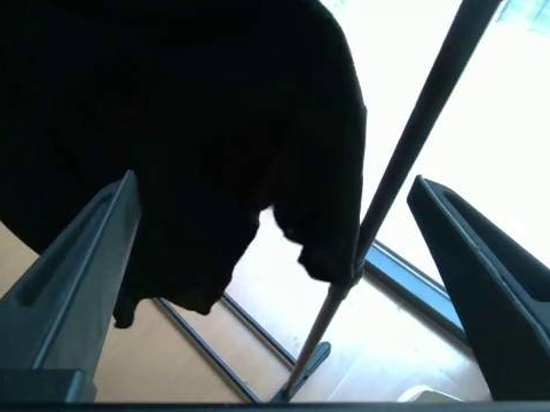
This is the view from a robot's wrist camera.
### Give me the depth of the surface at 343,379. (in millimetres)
Approximately 1120 millimetres.

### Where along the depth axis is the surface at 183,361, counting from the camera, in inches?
Approximately 42.7 inches.

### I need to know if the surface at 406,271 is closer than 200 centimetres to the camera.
Yes.

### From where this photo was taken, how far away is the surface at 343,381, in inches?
Approximately 44.0 inches.

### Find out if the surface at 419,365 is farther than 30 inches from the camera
Yes.

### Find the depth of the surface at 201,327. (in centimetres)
Approximately 115.3 centimetres.

